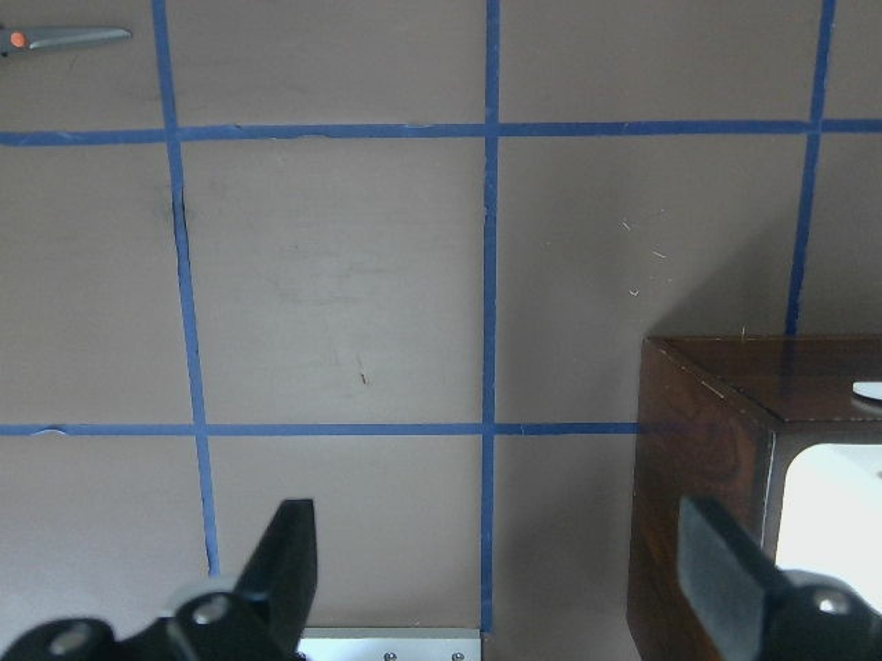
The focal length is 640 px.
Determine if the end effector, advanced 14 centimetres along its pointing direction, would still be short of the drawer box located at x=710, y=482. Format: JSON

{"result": true}

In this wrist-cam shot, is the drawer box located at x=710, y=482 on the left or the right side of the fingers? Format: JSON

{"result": "right"}

